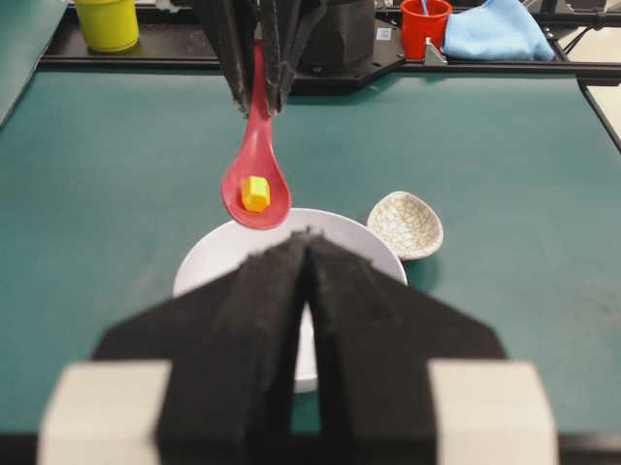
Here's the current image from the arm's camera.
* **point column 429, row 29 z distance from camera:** 62.6 centimetres
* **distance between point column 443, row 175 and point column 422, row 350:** 43.2 centimetres
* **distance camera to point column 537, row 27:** 65.1 centimetres
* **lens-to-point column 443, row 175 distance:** 49.6 centimetres
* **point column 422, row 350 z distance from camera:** 7.9 centimetres
